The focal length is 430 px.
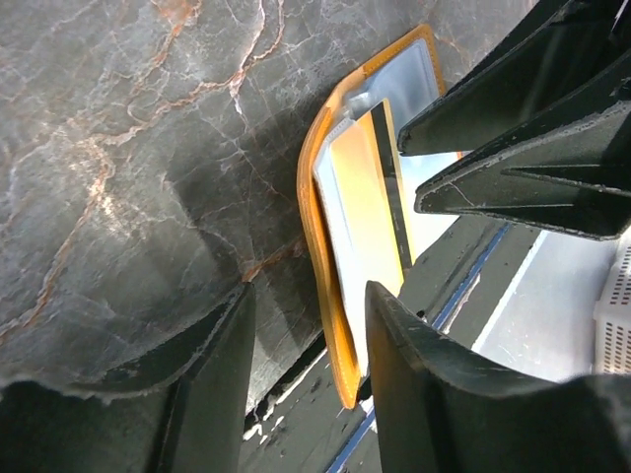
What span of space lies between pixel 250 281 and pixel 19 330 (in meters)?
0.07

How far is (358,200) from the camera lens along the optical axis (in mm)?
169

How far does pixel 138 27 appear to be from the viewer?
0.12m

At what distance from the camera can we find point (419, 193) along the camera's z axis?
0.564ft

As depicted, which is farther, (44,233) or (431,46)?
(431,46)

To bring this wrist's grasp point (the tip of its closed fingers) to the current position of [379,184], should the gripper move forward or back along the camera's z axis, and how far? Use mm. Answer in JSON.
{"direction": "forward", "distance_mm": 33}

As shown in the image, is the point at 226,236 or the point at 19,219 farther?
the point at 226,236

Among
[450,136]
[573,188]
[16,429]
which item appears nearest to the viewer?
[16,429]

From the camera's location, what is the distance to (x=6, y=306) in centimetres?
10.2

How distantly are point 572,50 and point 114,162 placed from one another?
0.17m

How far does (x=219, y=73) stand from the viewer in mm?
136

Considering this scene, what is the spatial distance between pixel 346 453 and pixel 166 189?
0.16 meters

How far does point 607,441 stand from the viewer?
0.099ft

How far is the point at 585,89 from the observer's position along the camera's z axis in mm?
140

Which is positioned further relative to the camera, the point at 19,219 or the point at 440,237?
the point at 440,237

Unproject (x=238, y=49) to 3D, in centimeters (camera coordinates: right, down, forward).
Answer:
(-2.5, -6.1, 14.0)

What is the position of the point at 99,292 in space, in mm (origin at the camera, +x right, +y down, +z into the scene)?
(-60, 16, 118)

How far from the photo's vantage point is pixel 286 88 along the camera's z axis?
15.7 centimetres

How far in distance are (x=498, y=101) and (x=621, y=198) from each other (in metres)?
0.06

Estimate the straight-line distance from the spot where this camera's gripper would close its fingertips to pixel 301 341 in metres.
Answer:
0.04

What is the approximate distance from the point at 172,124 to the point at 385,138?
0.09 metres

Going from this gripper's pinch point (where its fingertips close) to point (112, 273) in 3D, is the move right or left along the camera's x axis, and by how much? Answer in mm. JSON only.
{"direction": "left", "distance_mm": 55}

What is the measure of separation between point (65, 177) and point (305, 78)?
9.3 cm

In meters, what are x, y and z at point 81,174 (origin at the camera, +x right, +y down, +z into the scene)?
(-0.061, -0.016, 0.111)

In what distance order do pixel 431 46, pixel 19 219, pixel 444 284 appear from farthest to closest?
pixel 444 284 > pixel 431 46 > pixel 19 219

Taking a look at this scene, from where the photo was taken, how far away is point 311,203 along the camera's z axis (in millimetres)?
148

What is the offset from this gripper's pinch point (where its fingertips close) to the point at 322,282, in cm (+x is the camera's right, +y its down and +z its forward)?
(0.5, -0.2, 0.6)
